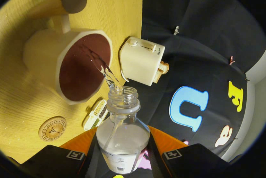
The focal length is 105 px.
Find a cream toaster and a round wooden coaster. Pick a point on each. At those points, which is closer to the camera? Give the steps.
Cream toaster: at (141, 59), depth ≈ 34.8 cm
Round wooden coaster: at (52, 128), depth ≈ 19.3 cm
Depths: 19.3 < 34.8
Closer to the camera: round wooden coaster
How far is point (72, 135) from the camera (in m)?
0.298
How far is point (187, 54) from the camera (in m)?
0.783
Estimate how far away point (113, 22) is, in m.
0.264
